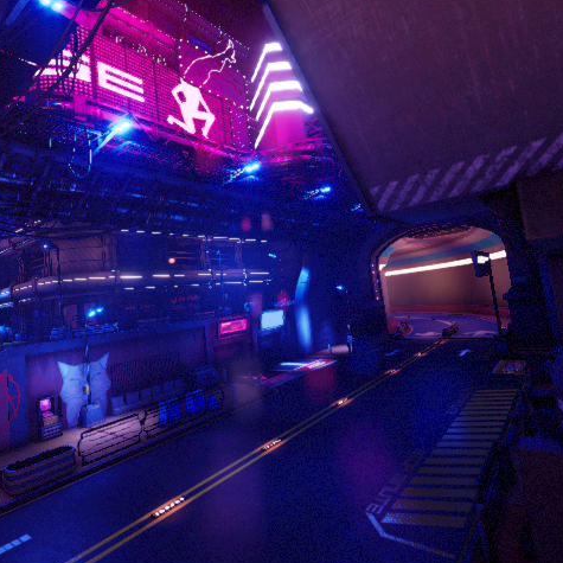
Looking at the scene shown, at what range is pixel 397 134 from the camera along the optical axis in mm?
7312

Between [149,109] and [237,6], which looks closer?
[149,109]

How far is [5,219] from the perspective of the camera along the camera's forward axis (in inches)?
1343

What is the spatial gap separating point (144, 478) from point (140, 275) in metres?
19.0

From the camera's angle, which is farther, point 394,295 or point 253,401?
point 394,295

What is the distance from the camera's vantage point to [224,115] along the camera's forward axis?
39294mm

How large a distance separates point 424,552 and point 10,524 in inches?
462

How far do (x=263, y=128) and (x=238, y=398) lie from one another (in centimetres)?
3409

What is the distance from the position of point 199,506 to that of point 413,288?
6970 centimetres

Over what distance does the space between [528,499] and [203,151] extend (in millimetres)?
33739

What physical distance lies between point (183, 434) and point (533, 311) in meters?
28.2

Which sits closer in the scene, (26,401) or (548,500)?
(548,500)

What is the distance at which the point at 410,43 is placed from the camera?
610 centimetres

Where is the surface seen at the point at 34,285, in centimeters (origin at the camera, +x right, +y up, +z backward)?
(-1841, -20, -2733)

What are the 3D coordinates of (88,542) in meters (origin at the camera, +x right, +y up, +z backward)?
(-5.20, -6.93, -10.35)

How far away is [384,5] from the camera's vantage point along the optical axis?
5816 mm

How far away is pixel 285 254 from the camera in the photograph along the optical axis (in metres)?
43.5

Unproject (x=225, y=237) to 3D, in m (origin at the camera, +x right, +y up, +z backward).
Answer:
(-5.95, 4.71, -39.22)

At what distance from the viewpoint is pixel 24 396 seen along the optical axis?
18362mm

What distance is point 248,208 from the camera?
25116 mm

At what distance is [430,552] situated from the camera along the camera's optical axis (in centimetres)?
897

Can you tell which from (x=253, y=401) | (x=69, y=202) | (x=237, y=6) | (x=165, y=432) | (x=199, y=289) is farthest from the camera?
(x=237, y=6)

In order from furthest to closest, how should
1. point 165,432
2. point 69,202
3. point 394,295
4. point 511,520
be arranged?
point 394,295 → point 165,432 → point 69,202 → point 511,520
